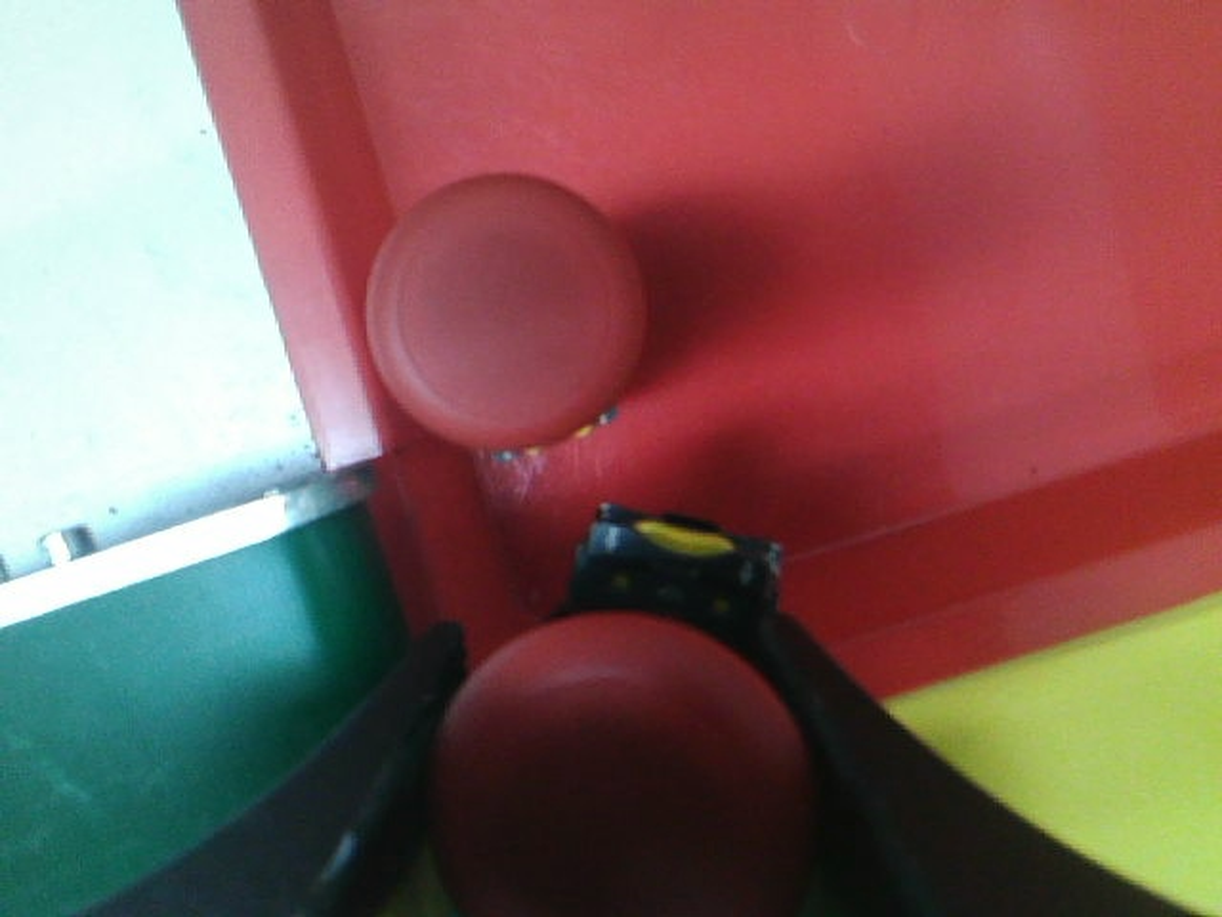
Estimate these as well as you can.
From the camera, how far is the red button at [506, 297]?

0.132 m

What's the actual width across the red button at [506, 297]?

0.039 m

